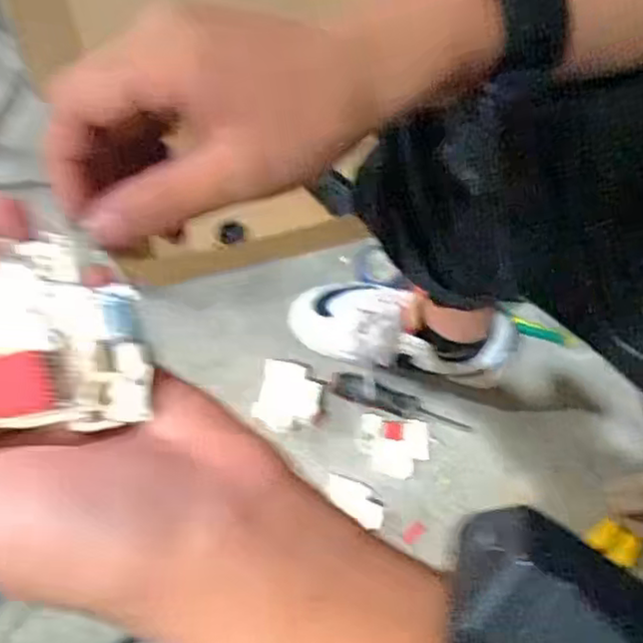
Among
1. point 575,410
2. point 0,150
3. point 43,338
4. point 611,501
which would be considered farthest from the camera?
point 0,150

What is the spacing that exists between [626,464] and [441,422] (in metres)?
0.217

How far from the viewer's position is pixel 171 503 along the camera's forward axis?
0.164 meters

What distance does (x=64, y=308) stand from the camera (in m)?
0.208

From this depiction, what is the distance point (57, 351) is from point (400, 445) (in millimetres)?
606

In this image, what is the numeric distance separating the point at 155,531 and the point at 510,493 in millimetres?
658

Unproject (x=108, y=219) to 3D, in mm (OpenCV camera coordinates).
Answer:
(-76, -37, 229)

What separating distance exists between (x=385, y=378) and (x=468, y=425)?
0.375 ft

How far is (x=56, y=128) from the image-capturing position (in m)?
0.212

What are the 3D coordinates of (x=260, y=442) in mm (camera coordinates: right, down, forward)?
(-19, 37, 198)

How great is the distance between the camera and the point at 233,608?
16.3 centimetres

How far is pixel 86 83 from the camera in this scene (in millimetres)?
204

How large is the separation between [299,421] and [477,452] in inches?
8.50

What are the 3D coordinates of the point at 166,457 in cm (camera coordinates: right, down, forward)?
(-4.2, 3.7, 17.3)

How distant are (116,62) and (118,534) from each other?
5.65 inches

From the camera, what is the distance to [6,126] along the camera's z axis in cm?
95.0

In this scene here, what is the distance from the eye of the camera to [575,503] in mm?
733

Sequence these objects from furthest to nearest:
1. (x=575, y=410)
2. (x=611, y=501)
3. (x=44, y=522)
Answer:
1. (x=575, y=410)
2. (x=611, y=501)
3. (x=44, y=522)

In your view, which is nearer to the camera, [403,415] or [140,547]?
[140,547]

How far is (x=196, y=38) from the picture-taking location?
0.680 ft

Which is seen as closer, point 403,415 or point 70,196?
point 70,196

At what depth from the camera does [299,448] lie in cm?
75.6

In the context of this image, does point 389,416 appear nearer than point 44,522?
No
